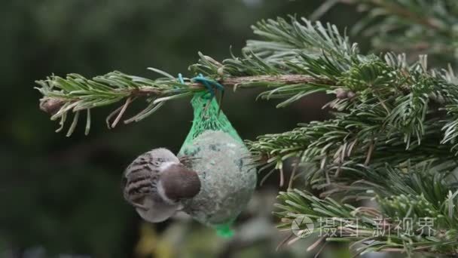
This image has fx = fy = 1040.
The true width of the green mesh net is 5.4 cm.
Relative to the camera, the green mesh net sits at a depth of 93.4 cm.
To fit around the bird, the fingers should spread 6.6 cm.
